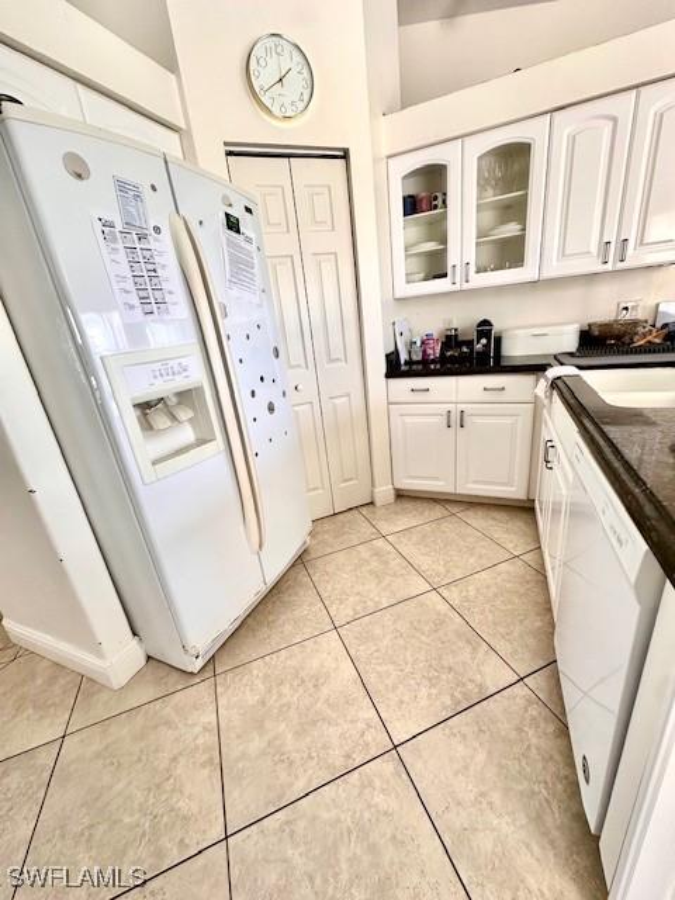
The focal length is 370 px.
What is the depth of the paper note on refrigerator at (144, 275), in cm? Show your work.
Opposite edges: (109, 219), (140, 321)
True size: about 31.3 cm
Apparent size = sqrt((140 - 109)^2 + (321 - 219)^2) = 107 px
Distance = focal length * true size / apparent size = 370 * 31.3 / 107 = 108.2 cm
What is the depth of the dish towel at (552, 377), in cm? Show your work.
Opposite edges: (536, 397), (575, 367)
True size: about 20.6 cm
Apparent size = sqrt((575 - 536)^2 + (397 - 367)^2) = 49 px
Distance = focal length * true size / apparent size = 370 * 20.6 / 49 = 155.6 cm
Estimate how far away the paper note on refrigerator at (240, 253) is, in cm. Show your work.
Opposite edges: (235, 214), (243, 304)
True size: about 34.9 cm
Apparent size = sqrt((243 - 235)^2 + (304 - 214)^2) = 90 px
Distance = focal length * true size / apparent size = 370 * 34.9 / 90 = 143.5 cm
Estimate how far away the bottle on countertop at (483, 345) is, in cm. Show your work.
Opposite edges: (485, 318), (483, 366)
True size: about 30.1 cm
Apparent size = sqrt((485 - 483)^2 + (366 - 318)^2) = 48 px
Distance = focal length * true size / apparent size = 370 * 30.1 / 48 = 232.0 cm
